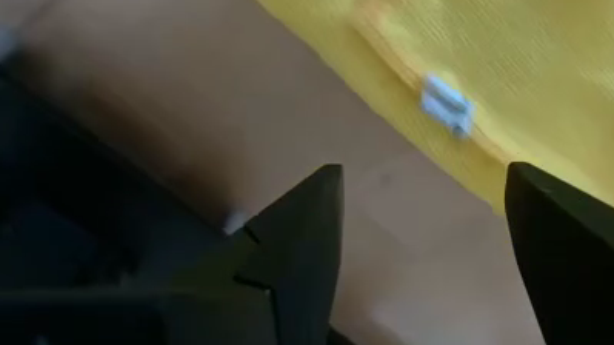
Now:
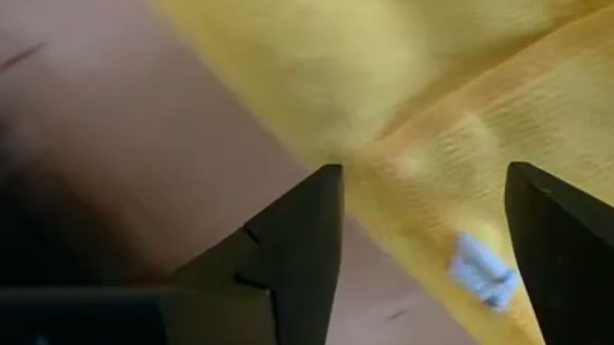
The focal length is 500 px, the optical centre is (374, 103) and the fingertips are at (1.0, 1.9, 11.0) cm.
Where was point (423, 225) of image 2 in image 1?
[398, 72]
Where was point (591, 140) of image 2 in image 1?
out of view
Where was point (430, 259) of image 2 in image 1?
[405, 103]
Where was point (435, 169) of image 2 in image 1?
[402, 23]
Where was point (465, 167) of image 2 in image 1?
[424, 19]
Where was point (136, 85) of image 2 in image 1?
[159, 8]
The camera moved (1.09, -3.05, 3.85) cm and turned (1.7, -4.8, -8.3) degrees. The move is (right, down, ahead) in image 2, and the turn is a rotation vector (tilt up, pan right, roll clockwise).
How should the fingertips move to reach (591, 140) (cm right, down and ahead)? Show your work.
Match in image 1: out of view, so can't triangulate
Depth ≈ 11.8 cm
Right of the camera = (x − centre x) × depth / focal length = (591 − 374) × 11.8 / 500 = 5.1 cm
Down from the camera = (y − centre y) × depth / focal length = (140 − 103) × 11.8 / 500 = 0.9 cm
Offset = (right, down, depth) − fingertips = (5.1, 0.9, 11.8) − (1.0, 1.9, 11.0) = (4.1, -1.0, 0.8) cm
Between the fingers? maybe
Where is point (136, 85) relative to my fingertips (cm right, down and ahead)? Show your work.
Match in image 1: (159, 8)
Lens distortion: small
Without the rotation = (159, 8) rotated by (-1.7, 4.8, 8.3) degrees = (222, 0)
Parallax in x = 222 − 136 = 86 px
Pixels from centre = 222 − 374 = -152 px
Depth = (focal length × move right − pixels from centre × move ahead) / parallax = (500 × 1.09 − (-152) × 3.85) / 86 = (545 − (-585.2)) / 86 = 1130.2 / 86 = 13.1 cm
Right of the camera = (x − centre x) × depth / focal length = (136 − 374) × 13.1 / 500 = -6.2 cm
Down from the camera = (y − centre y) × depth / focal length = (85 − 103) × 13.1 / 500 = -0.5 cm
Offset = (right, down, depth) − fingertips = (-6.2, -0.5, 13.1) − (1.0, 1.9, 11.0) = (-7.2, -2.4, 2.1) cm
Between the fingers? no
